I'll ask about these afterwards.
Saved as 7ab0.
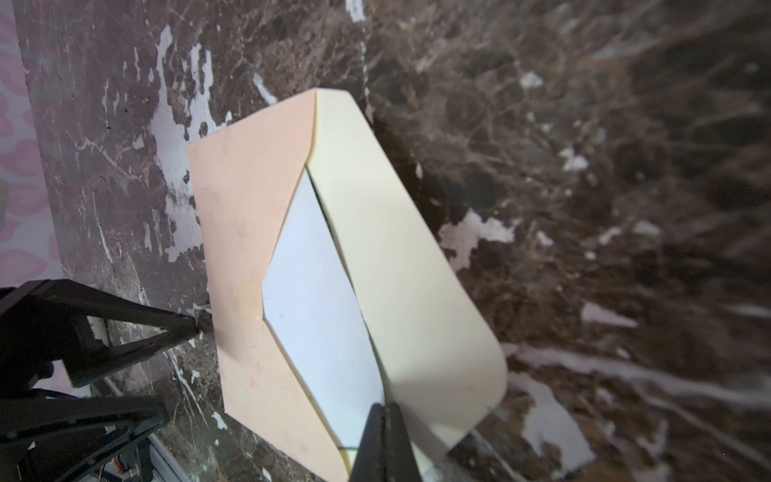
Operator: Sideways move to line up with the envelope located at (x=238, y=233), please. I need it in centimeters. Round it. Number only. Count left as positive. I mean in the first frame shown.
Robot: 7
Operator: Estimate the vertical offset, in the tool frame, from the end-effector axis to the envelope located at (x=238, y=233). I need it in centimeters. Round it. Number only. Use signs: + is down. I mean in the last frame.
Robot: -3
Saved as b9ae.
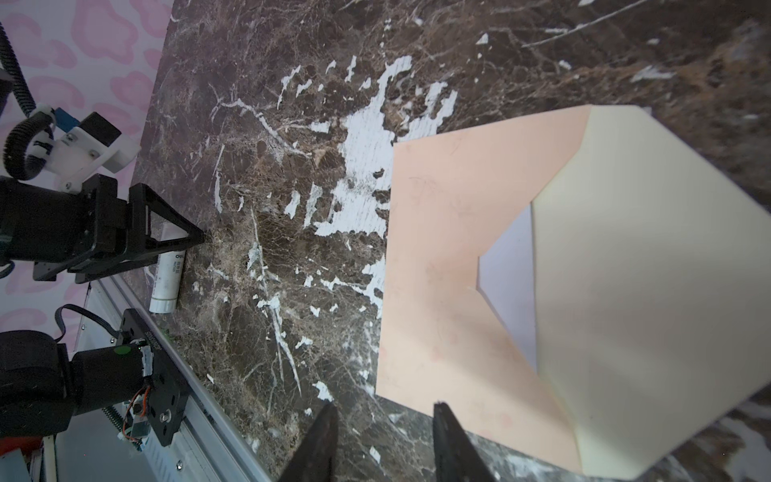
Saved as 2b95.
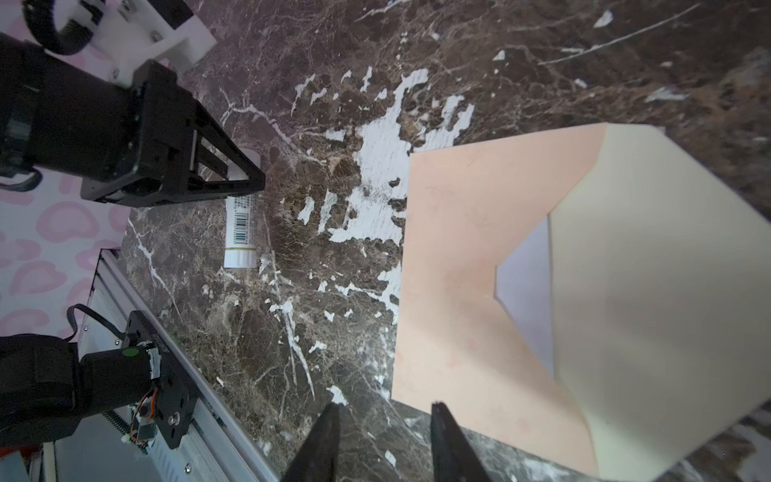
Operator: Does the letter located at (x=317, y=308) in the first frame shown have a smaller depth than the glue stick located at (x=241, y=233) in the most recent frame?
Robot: Yep.
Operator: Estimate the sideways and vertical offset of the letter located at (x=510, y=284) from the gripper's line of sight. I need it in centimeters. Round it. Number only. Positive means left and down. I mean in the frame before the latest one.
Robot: (-7, 0)
